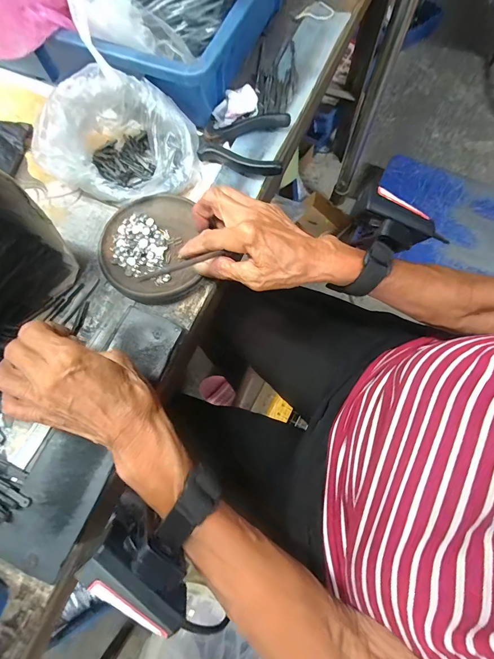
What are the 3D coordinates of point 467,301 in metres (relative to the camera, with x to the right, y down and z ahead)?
(0.200, -0.026, 0.305)

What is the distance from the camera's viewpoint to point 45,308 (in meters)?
0.32

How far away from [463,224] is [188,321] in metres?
0.97

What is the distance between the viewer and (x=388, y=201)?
0.969 ft

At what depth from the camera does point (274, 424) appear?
0.44 m

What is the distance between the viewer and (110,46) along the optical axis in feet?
1.07

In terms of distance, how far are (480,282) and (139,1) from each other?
0.43 m

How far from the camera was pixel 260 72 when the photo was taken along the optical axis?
0.41 m

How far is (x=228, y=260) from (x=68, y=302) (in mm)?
161

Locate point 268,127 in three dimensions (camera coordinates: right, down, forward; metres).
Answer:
(0.024, -0.225, 0.374)

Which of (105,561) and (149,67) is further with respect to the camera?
(149,67)

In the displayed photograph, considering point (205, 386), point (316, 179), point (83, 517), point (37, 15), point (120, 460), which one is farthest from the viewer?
point (316, 179)

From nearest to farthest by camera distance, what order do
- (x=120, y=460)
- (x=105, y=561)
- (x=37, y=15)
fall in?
1. (x=105, y=561)
2. (x=120, y=460)
3. (x=37, y=15)

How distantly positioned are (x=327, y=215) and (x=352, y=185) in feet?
0.65

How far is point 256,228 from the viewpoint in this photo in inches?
11.02

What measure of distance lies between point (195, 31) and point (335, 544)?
20.47 inches

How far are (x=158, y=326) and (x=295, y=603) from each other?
0.23m

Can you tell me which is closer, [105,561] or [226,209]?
[105,561]

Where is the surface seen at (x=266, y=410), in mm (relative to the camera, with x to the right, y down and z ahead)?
(29, 119, 492)

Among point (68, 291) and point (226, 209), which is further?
point (68, 291)

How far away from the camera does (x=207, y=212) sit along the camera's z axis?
0.31 metres

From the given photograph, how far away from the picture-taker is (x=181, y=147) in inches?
14.02

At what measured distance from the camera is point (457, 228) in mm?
947
